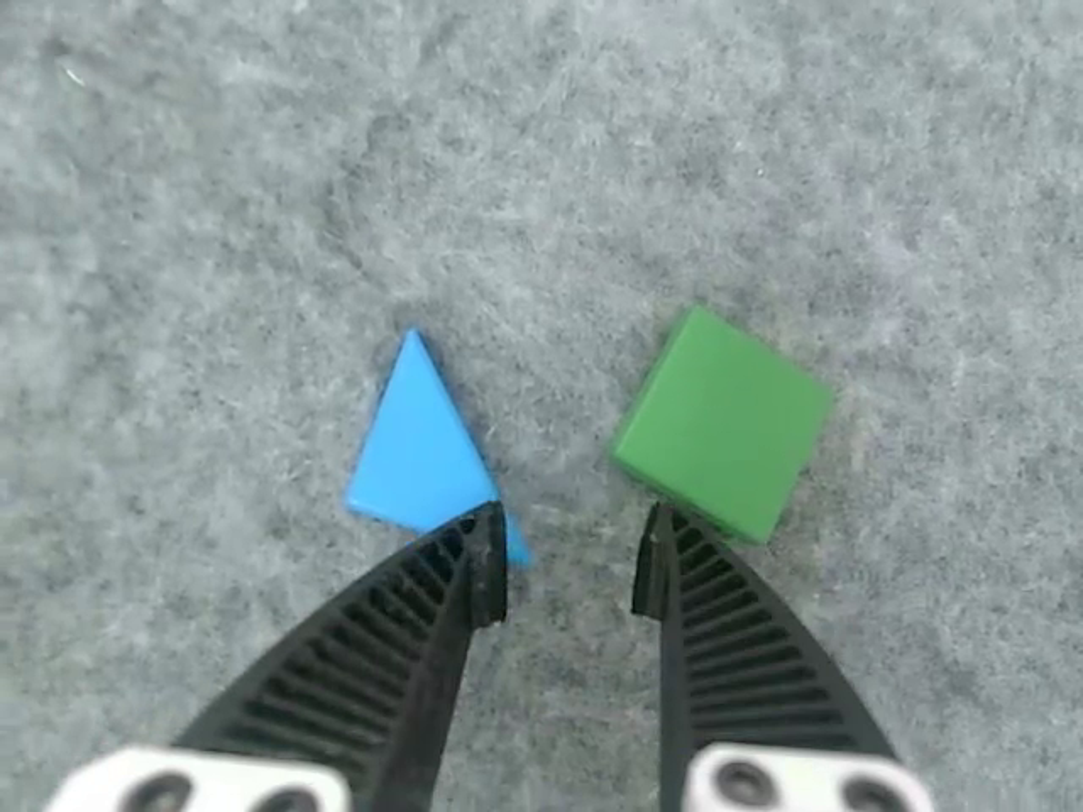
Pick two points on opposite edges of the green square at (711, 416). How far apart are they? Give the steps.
Real size ≈ 3.6 cm
Edges: (647, 380), (800, 468)
Size in pixels = sqrt((800 - 647)^2 + (468 - 380)^2) = 177 px
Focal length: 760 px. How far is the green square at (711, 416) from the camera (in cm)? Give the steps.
Depth = focal length * real size / size in pixels = 760 * 3.6 / 177 = 15.5 cm
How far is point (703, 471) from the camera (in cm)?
14.7
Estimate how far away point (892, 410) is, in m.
0.171
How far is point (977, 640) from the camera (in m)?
0.169
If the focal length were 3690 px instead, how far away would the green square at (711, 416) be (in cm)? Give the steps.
Depth = focal length * real size / size in pixels = 3690 * 3.6 / 177 = 75.1 cm
